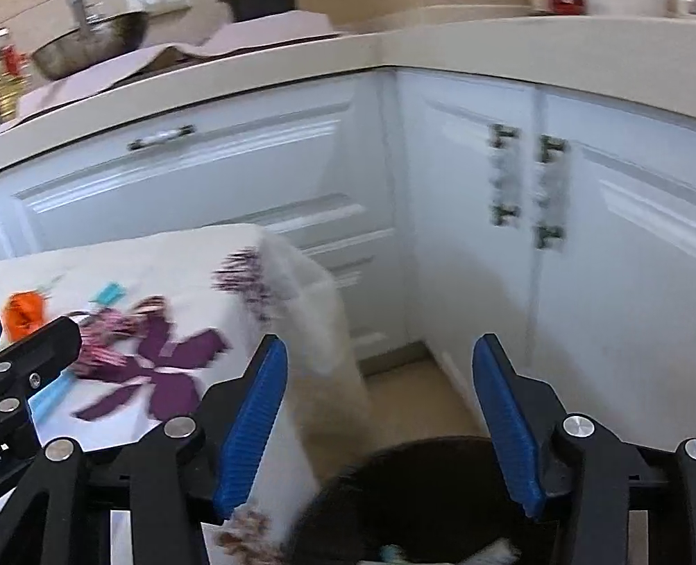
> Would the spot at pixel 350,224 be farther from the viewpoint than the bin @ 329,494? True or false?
true
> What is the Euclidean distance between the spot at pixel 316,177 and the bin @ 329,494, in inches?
21.8 in
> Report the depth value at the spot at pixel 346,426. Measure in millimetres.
609 mm
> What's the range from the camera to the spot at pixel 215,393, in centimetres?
9.6 cm
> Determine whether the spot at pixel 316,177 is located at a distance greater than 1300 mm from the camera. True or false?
false
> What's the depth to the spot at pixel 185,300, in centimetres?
32.9 cm
